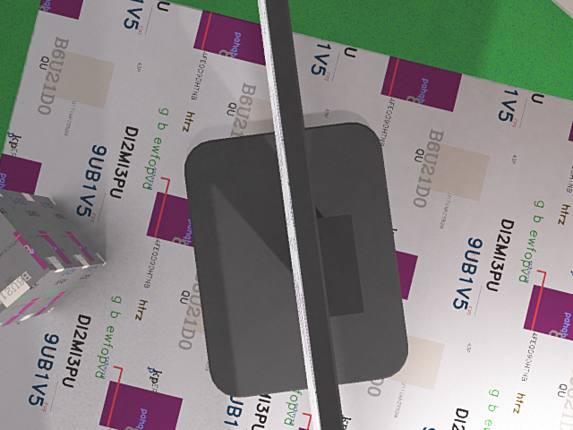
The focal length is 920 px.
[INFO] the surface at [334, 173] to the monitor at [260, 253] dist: 9.3 centimetres.
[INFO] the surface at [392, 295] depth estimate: 78.0 centimetres.
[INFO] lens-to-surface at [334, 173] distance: 78.2 centimetres.
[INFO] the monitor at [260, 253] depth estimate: 78.0 centimetres.
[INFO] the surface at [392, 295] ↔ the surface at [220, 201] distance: 16.6 centimetres.
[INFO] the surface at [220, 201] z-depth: 78.1 centimetres.
